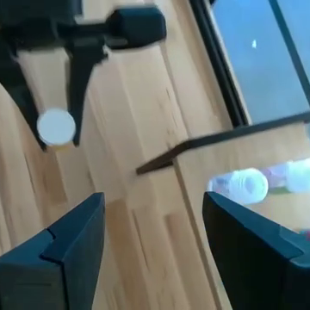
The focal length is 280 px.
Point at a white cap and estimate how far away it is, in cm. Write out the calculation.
Location: (56, 127)
Edge pixels: (56, 107), (56, 146)
Apparent span = 146 − 107 = 39 px
Physical span ≈ 2.6 cm
Distance = focal length × physical span / apparent span = 280 × 2.6 / 39 = 18.7 cm
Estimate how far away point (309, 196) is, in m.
0.352
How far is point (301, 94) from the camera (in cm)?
175.8
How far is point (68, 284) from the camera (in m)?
0.061
